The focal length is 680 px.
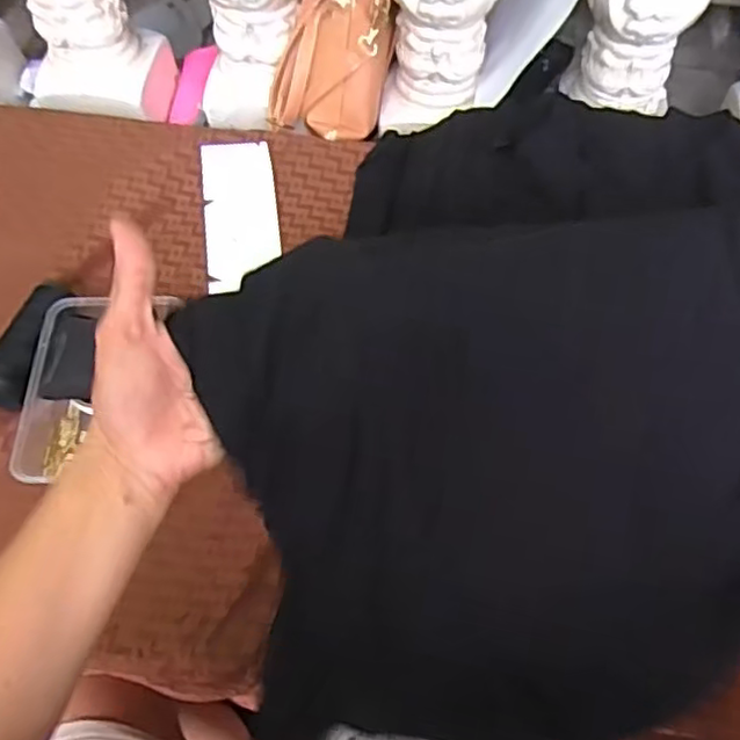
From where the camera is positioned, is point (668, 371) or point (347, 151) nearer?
point (668, 371)

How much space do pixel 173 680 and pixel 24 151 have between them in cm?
56.0

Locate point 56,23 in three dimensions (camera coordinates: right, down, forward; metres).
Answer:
(-0.339, -0.374, 0.808)

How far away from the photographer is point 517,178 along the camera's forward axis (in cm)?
69.7

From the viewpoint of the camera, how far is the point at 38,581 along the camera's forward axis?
34.8cm

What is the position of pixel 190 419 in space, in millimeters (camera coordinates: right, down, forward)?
(-97, 29, 381)

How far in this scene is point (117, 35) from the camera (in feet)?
2.742

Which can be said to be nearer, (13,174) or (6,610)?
(6,610)

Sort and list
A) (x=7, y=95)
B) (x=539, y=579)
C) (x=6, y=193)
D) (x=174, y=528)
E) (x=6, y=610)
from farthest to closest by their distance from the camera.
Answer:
(x=7, y=95)
(x=6, y=193)
(x=174, y=528)
(x=539, y=579)
(x=6, y=610)

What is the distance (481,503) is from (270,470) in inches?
4.97

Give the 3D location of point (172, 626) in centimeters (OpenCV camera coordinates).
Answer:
(-14.6, 19.3, 50.6)

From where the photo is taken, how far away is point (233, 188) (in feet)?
2.405

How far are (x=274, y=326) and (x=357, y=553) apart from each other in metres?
0.146

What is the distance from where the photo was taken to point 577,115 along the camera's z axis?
0.712 meters

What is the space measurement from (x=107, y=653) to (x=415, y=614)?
0.245 meters

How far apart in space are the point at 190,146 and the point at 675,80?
0.856 metres

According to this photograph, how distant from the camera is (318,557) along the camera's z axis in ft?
1.361

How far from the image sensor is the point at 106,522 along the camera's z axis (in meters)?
0.367

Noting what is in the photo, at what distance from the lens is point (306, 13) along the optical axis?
2.518 ft

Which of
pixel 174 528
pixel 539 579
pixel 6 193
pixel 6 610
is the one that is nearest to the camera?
pixel 6 610

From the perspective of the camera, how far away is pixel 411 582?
40.4 centimetres

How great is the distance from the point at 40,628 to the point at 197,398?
0.456ft
